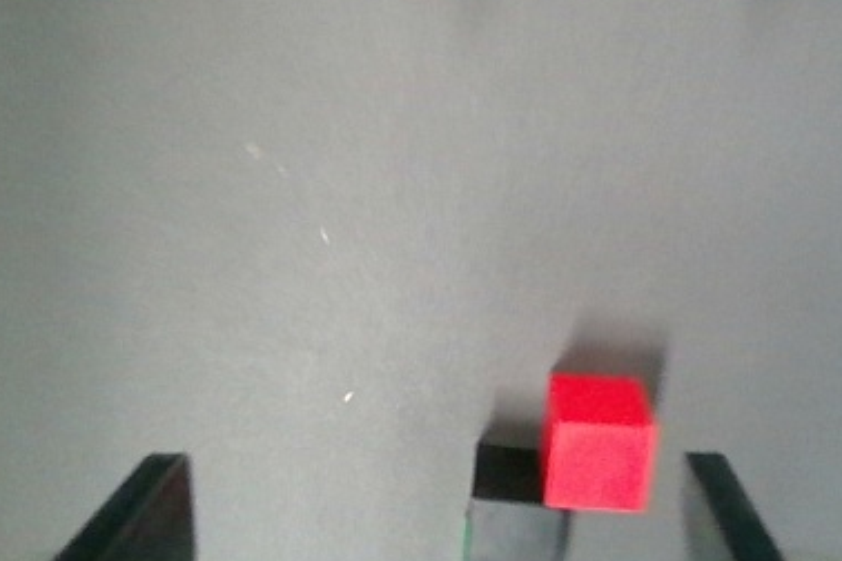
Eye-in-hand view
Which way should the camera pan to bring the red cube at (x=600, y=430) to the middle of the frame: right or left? right
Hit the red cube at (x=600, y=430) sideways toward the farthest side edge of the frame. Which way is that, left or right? left
